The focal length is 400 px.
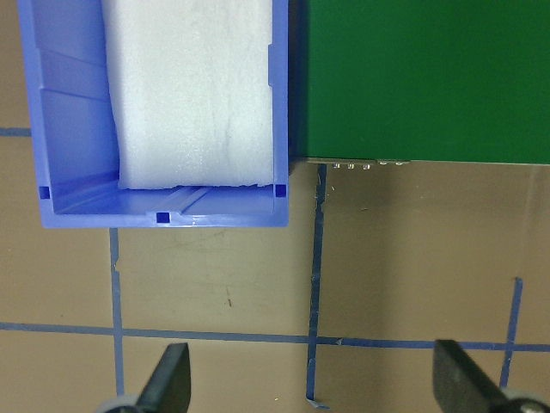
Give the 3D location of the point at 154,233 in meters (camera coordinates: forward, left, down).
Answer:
(0.460, 0.144, 0.032)

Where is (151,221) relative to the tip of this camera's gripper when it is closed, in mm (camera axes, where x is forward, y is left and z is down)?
(161, 115, -46)

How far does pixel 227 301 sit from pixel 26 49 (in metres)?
0.319

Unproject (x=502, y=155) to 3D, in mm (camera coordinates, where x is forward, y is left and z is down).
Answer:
(373, -210, -47)

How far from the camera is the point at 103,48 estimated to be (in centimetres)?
39.5

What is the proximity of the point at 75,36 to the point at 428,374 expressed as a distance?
20.97 inches

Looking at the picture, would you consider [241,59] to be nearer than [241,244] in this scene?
Yes

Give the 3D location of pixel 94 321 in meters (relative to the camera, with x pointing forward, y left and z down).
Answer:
(0.483, 0.223, 0.140)

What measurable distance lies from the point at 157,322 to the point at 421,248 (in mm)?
325

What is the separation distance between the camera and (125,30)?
1.258 ft

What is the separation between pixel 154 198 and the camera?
0.382m

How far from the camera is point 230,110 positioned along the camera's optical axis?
0.395 meters

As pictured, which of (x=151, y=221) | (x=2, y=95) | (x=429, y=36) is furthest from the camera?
(x=2, y=95)

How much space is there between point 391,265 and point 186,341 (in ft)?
0.863

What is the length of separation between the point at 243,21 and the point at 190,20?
0.051m

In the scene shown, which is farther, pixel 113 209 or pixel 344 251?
pixel 344 251

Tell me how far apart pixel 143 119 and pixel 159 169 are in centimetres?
5.2

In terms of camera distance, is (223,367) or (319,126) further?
(223,367)

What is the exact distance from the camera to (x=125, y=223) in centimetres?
32.3

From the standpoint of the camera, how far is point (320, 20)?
0.363 m

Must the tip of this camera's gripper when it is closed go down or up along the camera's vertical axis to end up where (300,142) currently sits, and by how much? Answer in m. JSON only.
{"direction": "up", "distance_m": 0.120}

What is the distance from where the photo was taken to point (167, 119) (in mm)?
397

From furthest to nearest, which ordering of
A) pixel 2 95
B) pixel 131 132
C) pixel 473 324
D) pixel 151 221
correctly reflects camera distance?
pixel 473 324
pixel 2 95
pixel 131 132
pixel 151 221

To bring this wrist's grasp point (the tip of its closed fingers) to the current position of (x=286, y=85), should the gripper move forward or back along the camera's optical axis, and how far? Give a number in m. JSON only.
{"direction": "forward", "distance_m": 0.153}

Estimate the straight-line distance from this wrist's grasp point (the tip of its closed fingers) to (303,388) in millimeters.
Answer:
375

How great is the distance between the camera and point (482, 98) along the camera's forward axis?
36.4 centimetres

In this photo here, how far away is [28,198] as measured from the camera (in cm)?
45.5
